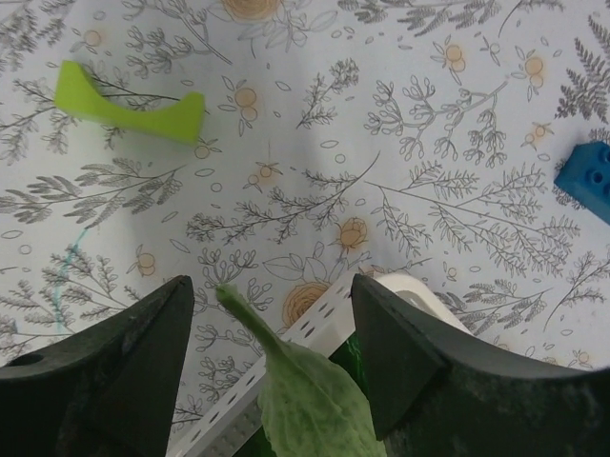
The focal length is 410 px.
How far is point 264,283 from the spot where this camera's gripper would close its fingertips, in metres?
0.109

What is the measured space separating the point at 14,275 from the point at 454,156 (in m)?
0.282

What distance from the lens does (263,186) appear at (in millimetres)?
254

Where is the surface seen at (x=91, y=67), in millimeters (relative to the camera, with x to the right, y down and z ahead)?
(-124, -94, 230)

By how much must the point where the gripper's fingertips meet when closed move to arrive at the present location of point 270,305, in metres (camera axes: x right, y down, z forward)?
(-0.010, 0.028, 0.109)

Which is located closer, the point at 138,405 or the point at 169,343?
the point at 138,405

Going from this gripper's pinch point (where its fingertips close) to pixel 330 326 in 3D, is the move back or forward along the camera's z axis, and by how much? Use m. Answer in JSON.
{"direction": "forward", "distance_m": 0.031}

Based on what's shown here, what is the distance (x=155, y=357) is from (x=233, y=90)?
0.616 feet

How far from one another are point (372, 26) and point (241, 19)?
0.082 metres

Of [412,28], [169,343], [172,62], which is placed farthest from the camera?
[412,28]

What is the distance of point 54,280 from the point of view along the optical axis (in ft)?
0.756

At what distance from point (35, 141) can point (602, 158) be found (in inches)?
13.70

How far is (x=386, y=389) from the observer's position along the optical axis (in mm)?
105

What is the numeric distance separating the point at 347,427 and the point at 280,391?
0.100 ft

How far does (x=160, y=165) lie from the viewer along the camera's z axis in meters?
0.241

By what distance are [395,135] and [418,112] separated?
22mm

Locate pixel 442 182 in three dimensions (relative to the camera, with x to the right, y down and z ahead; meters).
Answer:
(0.090, -0.030, 0.278)

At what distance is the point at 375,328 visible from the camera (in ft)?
0.381

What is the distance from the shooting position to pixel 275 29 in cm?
25.1

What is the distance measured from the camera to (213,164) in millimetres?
247

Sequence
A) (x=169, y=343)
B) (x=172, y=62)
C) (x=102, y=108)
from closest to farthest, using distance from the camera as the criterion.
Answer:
(x=169, y=343) → (x=102, y=108) → (x=172, y=62)

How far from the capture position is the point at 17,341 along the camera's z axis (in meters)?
0.227

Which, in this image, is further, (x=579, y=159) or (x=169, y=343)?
(x=579, y=159)

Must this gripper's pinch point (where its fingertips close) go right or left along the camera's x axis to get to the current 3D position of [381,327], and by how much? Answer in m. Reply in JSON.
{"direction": "right", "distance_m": 0.032}

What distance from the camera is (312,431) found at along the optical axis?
0.462ft

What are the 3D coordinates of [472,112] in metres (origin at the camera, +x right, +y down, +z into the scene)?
(0.109, -0.076, 0.280)

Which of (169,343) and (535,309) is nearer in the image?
(169,343)
